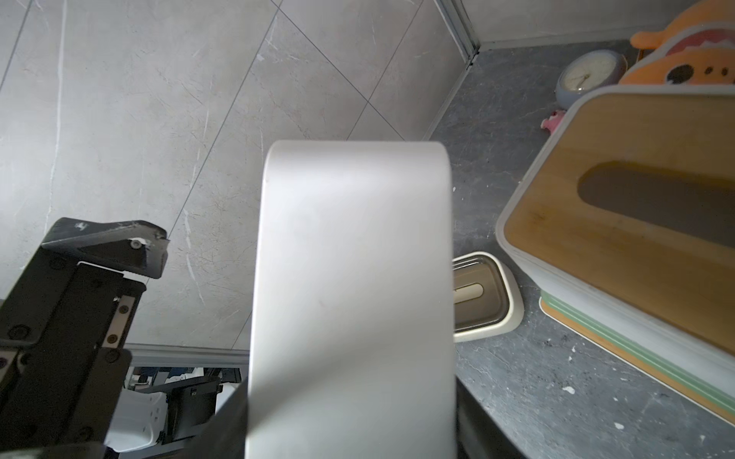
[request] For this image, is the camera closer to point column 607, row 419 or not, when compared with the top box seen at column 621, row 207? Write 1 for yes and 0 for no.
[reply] 0
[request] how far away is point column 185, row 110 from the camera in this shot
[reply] 45.6 cm.
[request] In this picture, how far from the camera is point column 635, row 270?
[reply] 13.6 cm.
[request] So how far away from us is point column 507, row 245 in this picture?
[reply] 18.2 cm.
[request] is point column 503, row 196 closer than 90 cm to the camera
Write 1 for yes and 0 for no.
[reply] 1
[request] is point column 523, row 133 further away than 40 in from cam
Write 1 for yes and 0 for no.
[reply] 0
